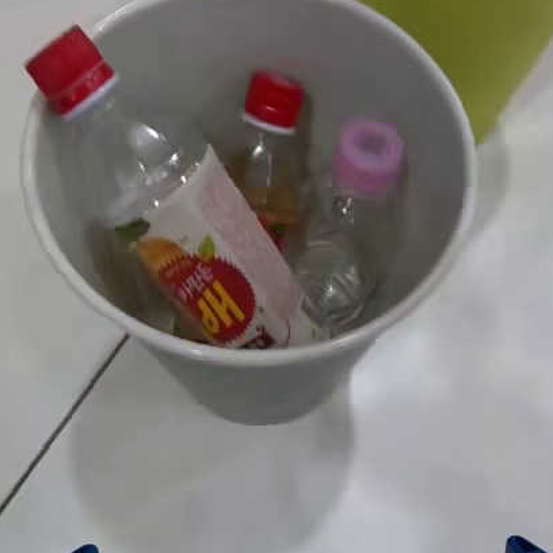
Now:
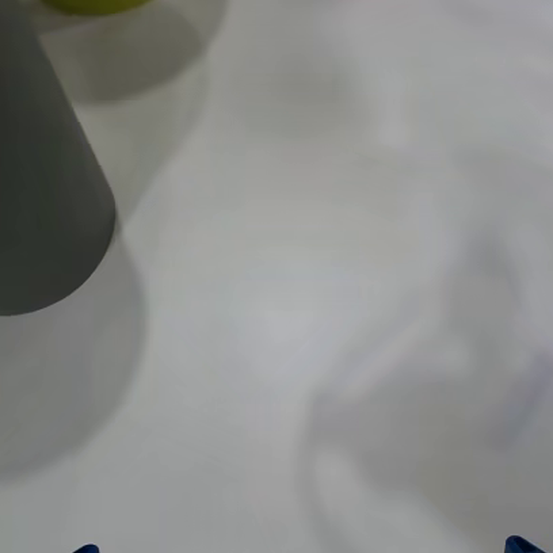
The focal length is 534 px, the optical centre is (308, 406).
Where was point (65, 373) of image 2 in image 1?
[262, 496]
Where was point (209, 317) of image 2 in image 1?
[401, 496]
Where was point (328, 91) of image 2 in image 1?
out of view
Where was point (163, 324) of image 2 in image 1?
[360, 486]
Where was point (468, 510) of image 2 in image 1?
out of view
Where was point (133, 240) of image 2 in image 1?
[356, 395]
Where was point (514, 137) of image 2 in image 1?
out of view
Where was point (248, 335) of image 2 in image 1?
[430, 526]
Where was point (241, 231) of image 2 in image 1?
[452, 426]
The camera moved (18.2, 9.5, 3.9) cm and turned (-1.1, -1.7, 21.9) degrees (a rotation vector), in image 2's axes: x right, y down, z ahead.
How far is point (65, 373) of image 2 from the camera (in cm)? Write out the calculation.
Same point in image 1: (262, 496)
Lens distortion: small
With the camera's turn undone = (262, 496) rotated by (1.1, 1.7, -21.9) degrees = (312, 493)
Shift in x = 312 - 65 = 247 px
Pixels from centre = 312 - 308 = 4 px
Depth = (focal length · move right - pixels from centre · move ahead) / shift = (534 · 18.2 - 4 · 3.9) / 247 = (9718.8 - 15.6) / 247 = 9703.2 / 247 = 39.3 cm
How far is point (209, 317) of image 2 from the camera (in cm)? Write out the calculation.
Same point in image 1: (401, 496)
Lens distortion: small
With the camera's turn undone = (401, 496) rotated by (1.1, 1.7, -21.9) degrees = (442, 442)
Shift in x = 442 - 209 = 233 px
Pixels from centre = 442 - 308 = 134 px
Depth = (focal length · move right - pixels from centre · move ahead) / shift = (534 · 18.2 - 134 · 3.9) / 233 = (9718.8 - 522.6) / 233 = 9196.2 / 233 = 39.5 cm
